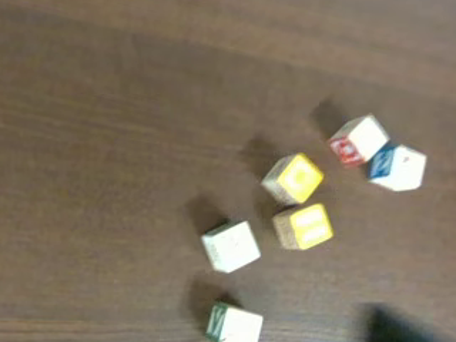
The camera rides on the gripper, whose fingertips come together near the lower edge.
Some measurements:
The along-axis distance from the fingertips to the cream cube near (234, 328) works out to 190 millimeters.
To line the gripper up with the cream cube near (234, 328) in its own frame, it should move 56 millimeters to the right and 190 millimeters down.
